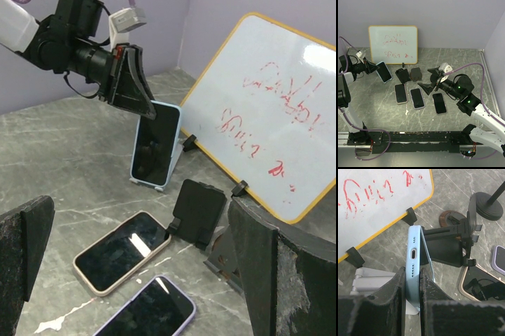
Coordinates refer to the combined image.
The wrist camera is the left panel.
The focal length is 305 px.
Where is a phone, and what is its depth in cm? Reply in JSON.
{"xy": [155, 143], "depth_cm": 54.9}
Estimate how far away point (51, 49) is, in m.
0.464
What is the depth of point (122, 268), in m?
0.451
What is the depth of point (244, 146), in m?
0.576
